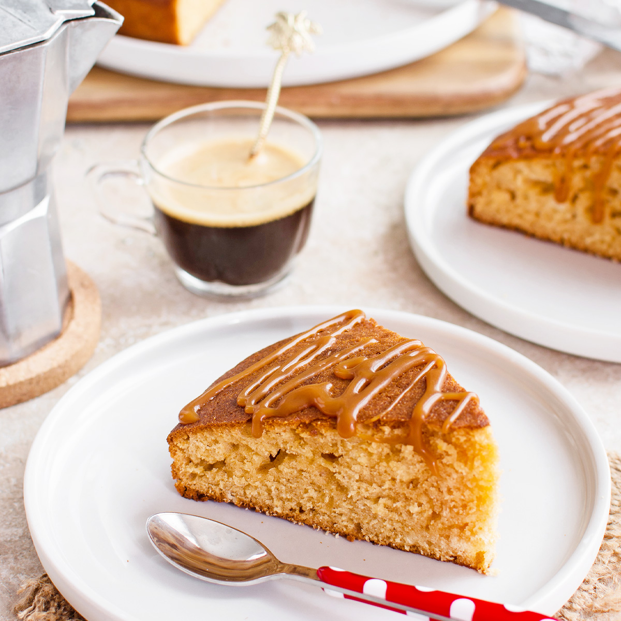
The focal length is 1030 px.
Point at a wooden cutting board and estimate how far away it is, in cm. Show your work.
Pixel: (353, 98)
Edge pixels: (70, 107), (523, 70)
Size in the image = √((523 − 70)² + (107 − 70)²) = 455 px
Real size ≈ 21.5 cm
Depth = focal length × real size ÷ size in the image = 1030 × 21.5 ÷ 455 = 48.7 cm
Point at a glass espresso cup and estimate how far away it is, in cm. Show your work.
Pixel: (225, 194)
Edge pixels: (95, 166), (311, 215)
Size in the image = √((311 − 95)² + (215 − 166)²) = 221 px
Real size ≈ 8.0 cm
Depth = focal length × real size ÷ size in the image = 1030 × 8.0 ÷ 221 = 37.3 cm
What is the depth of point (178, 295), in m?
0.390
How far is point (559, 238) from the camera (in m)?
0.412
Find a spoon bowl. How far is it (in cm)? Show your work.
Pixel: (211, 549)
Edge pixels: (146, 527), (280, 574)
Size in the image = √((280 − 146)² + (574 − 527)²) = 142 px
Real size ≈ 3.9 cm
Depth = focal length × real size ÷ size in the image = 1030 × 3.9 ÷ 142 = 28.3 cm
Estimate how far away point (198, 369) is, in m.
0.340
